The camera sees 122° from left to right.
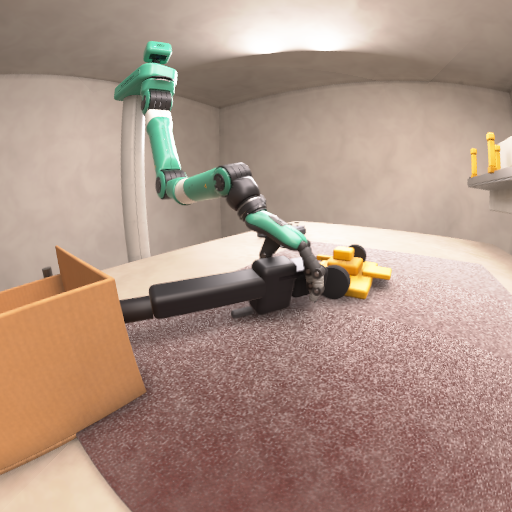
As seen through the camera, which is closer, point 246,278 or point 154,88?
point 246,278

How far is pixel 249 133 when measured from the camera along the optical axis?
3.546 m

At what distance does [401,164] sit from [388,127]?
504 millimetres

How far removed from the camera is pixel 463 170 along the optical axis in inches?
79.18

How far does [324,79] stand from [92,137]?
2.996 meters

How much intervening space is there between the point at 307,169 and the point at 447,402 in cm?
331.4

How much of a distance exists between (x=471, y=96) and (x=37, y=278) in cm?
547.4

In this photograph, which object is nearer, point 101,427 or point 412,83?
point 101,427

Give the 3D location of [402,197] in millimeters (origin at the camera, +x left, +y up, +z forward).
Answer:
(-1818, 726, 2557)

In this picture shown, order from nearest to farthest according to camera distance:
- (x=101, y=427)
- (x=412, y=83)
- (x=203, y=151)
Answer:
1. (x=101, y=427)
2. (x=412, y=83)
3. (x=203, y=151)

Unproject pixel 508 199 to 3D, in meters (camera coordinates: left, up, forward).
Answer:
(-1.787, 0.400, 0.999)

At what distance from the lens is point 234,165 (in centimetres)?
49.7

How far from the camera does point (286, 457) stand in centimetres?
19.8

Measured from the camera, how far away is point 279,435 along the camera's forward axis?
22.9cm

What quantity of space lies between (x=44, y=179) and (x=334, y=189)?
352.4 cm

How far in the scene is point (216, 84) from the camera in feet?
8.946

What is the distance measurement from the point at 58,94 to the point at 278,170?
3.162 meters

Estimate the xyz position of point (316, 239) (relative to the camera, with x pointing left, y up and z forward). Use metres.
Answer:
(-0.366, 0.100, 1.427)

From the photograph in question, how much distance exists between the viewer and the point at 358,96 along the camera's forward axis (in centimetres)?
250.3

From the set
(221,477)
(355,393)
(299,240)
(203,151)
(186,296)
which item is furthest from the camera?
(203,151)

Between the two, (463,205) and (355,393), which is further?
(463,205)

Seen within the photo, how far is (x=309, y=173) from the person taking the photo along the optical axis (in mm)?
3182

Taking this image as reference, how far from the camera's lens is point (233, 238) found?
148.6 cm
